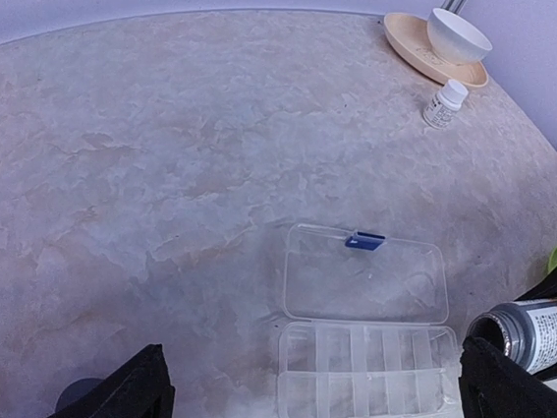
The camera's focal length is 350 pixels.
Question: Horizontal and vertical move so the jaws point at the small white bottle?
1) 6 inches right / 1 inch up 2) 6 inches left / 1 inch up
Answer: 1) 6 inches right / 1 inch up

Question: gripper has to go right for the blue latch?
1) No 2) Yes
Answer: 2) Yes

Question: What forward distance along the gripper's axis separates the fingertips from the small white bottle?
1) 6 inches 2) 27 inches 3) 3 inches 4) 13 inches
Answer: 4) 13 inches

Question: How far in front of the tool tip does the blue latch sit along the gripper's pointing direction, ignoring sideways offset?
1) 13 inches 2) 6 inches
Answer: 2) 6 inches

